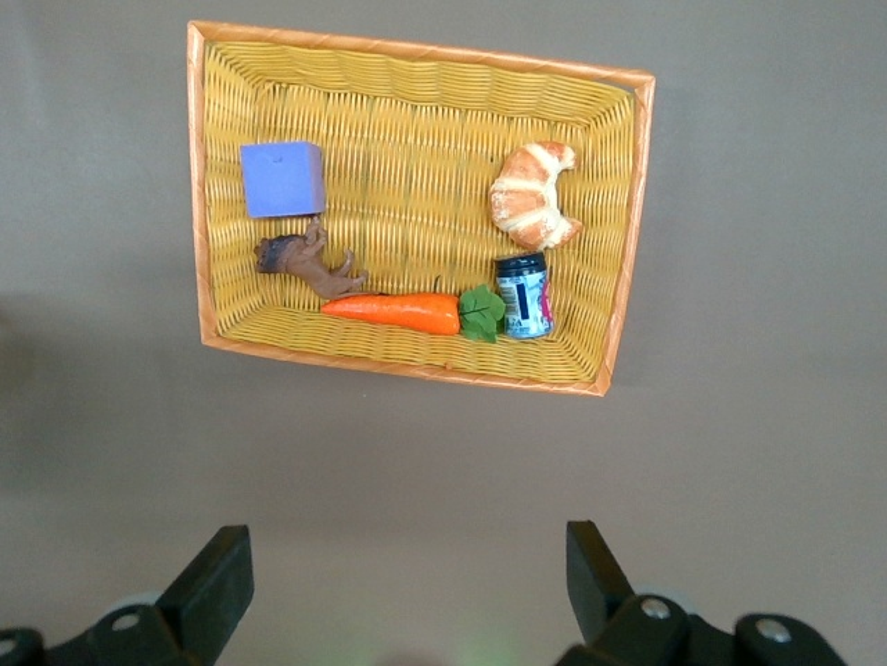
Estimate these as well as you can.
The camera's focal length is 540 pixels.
tcp to the yellow basket @ (x=417, y=124) along the approach axis, how far 37.8 centimeters.
Estimate the vertical offset, in the gripper's frame, from the end-effector axis to the yellow basket @ (x=417, y=124). 22.0 centimeters up.
